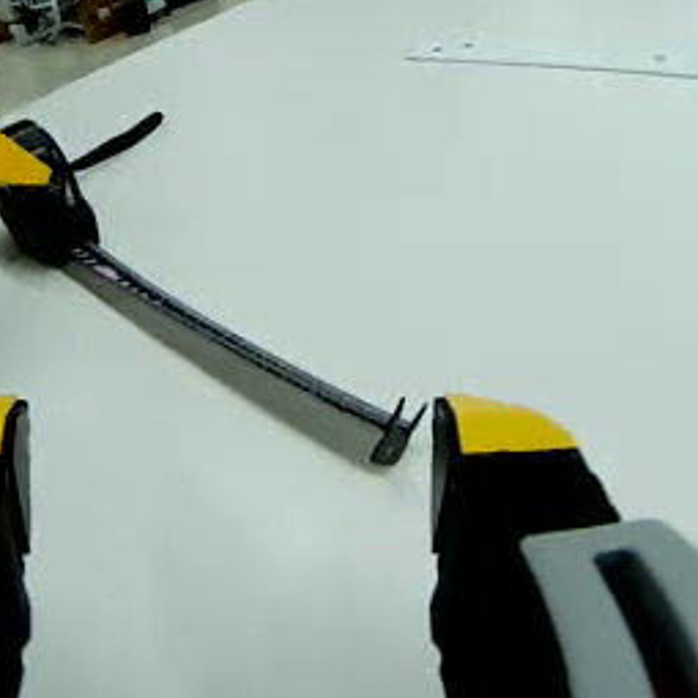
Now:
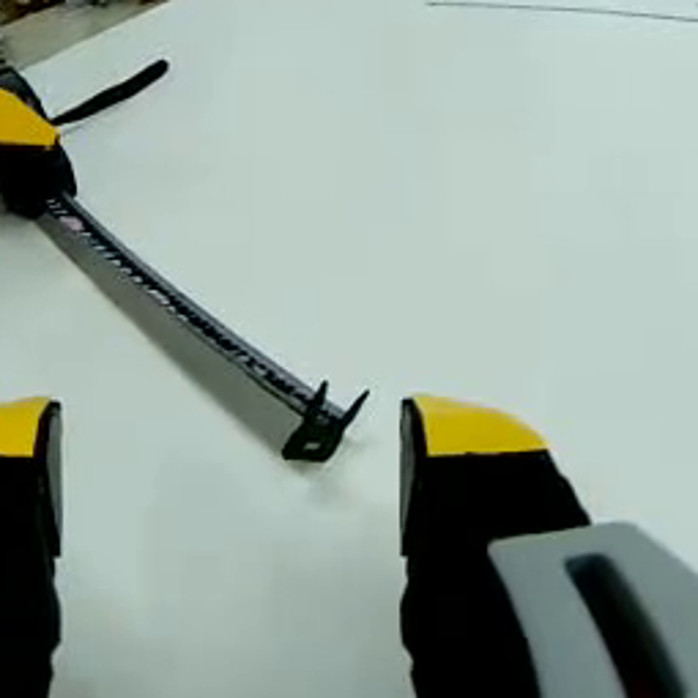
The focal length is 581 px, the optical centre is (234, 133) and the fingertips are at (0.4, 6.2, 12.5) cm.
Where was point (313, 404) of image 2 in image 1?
[389, 422]
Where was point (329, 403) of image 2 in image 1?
[401, 419]
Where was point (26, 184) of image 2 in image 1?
[46, 235]
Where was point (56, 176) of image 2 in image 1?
[81, 227]
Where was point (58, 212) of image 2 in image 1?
[88, 261]
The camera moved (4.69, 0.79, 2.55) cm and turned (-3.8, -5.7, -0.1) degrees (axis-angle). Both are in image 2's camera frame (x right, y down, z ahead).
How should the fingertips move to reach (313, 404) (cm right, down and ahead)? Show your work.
Same point in image 1: (389, 422)
Lens distortion: too large to triangulate
Depth ~ 14.2 cm
Right of the camera ~ 2.1 cm
Down from the camera ~ 7.2 cm
Offset = (right, down, depth) - fingertips = (2.1, 7.2, 14.2) - (0.4, 6.2, 12.5) = (1.7, 1.0, 1.7) cm
Between the fingers? no
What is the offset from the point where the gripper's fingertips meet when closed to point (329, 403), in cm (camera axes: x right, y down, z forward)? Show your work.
Same point in image 1: (401, 419)
Lens distortion: too large to triangulate
Depth ~ 15.8 cm
Right of the camera ~ 2.8 cm
Down from the camera ~ 8.1 cm
Offset = (right, down, depth) - fingertips = (2.8, 8.1, 15.8) - (0.4, 6.2, 12.5) = (2.4, 1.9, 3.3) cm
Between the fingers? no
